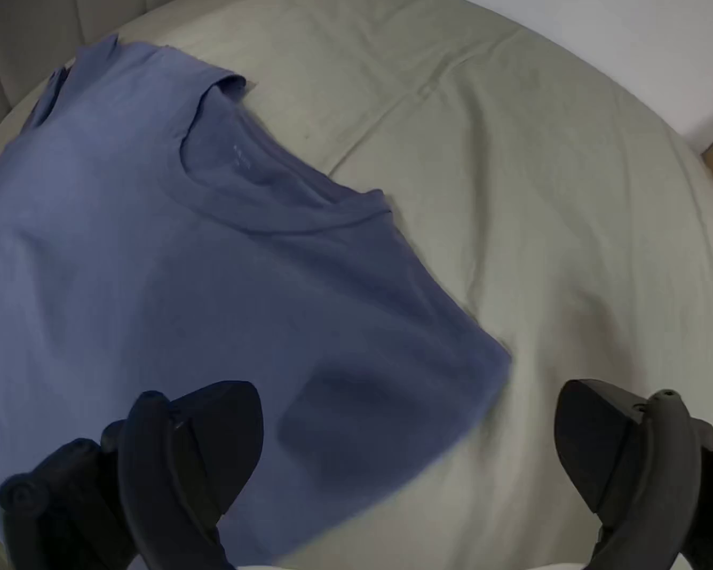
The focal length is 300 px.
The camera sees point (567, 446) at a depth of 0.069 m.
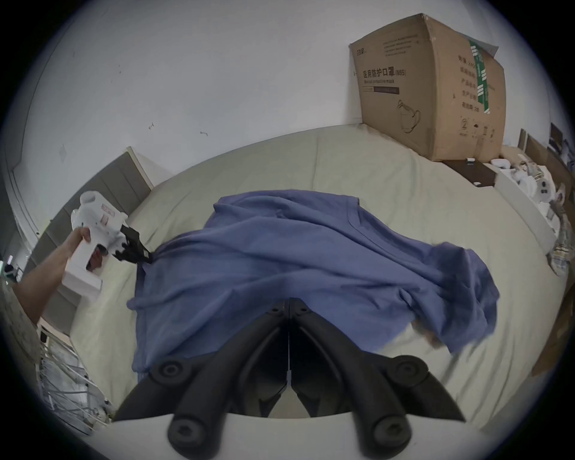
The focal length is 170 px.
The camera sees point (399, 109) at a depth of 0.441 m.
